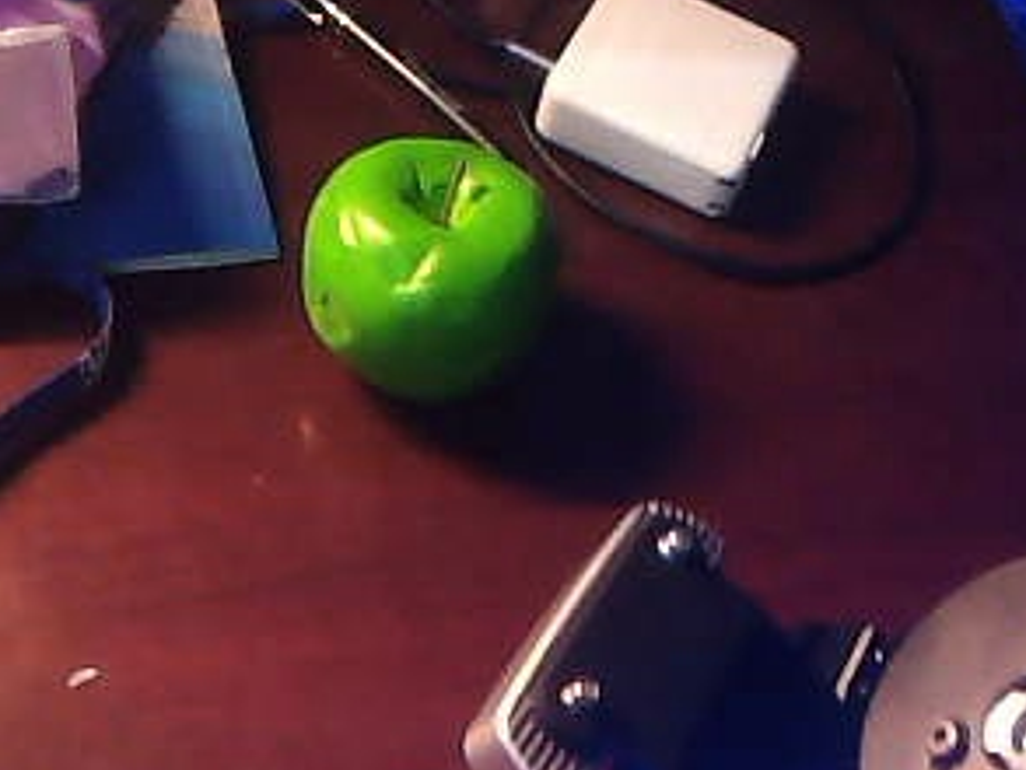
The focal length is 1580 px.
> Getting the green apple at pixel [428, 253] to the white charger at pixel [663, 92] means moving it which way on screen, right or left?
right
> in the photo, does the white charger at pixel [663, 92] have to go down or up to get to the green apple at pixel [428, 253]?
down
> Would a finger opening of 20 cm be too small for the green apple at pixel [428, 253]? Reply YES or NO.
NO
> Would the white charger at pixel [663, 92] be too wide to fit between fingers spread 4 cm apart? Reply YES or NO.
YES
